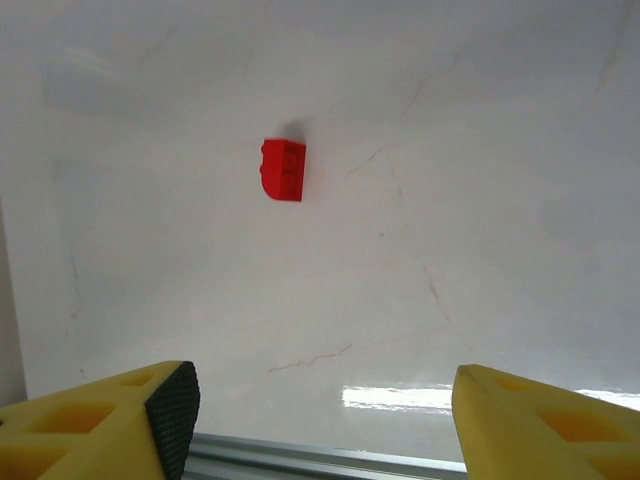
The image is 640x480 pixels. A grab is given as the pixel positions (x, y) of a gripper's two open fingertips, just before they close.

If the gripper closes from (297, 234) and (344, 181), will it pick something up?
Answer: No

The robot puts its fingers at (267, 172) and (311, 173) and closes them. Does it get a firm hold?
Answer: Yes

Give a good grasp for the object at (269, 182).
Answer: [[256, 165], [325, 180]]

